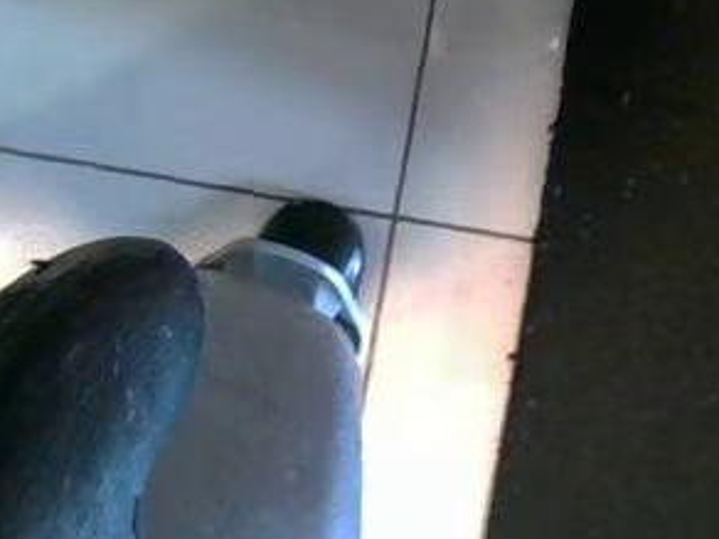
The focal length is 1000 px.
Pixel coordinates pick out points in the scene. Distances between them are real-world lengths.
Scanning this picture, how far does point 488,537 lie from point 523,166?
0.744ft

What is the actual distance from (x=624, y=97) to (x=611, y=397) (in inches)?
7.27

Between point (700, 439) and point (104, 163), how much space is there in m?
0.399

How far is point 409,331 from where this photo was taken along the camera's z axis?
2.018 ft

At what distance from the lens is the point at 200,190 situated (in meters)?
0.607

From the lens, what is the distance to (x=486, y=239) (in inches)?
23.96

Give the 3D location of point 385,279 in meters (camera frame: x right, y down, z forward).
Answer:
(0.017, 0.005, 0.615)

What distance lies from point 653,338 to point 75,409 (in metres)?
0.570

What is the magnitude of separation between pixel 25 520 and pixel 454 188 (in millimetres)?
532

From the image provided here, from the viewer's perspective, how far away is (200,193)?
1.990 ft

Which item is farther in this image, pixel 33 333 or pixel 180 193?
pixel 180 193

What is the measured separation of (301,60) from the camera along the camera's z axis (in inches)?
23.01

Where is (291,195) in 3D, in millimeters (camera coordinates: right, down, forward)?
(-39, -45, 598)

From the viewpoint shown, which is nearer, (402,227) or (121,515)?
(121,515)

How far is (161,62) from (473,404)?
278mm

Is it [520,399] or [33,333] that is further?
[520,399]

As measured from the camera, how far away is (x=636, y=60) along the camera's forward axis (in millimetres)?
599

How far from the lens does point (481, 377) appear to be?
2.014ft

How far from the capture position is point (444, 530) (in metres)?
0.617

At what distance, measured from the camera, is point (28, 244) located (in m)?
0.616

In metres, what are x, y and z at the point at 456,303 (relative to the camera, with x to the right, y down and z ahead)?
(0.061, 0.020, 0.613)
